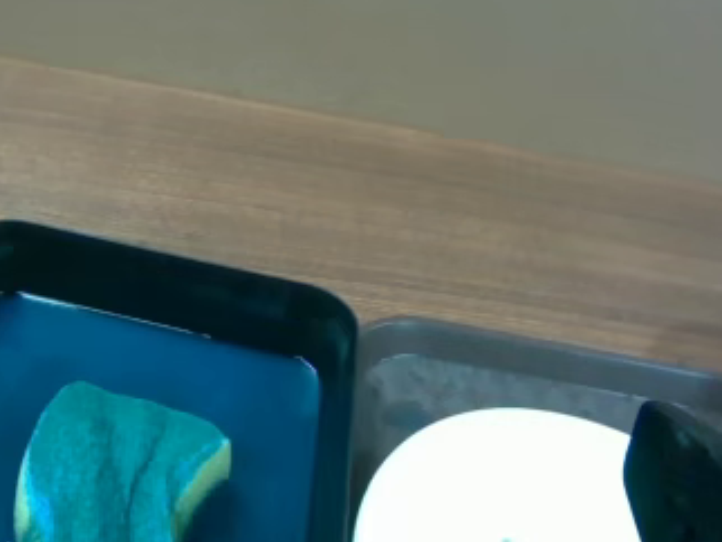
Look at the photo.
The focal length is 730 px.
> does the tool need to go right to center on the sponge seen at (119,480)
no
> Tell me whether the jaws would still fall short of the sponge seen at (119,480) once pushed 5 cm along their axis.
yes
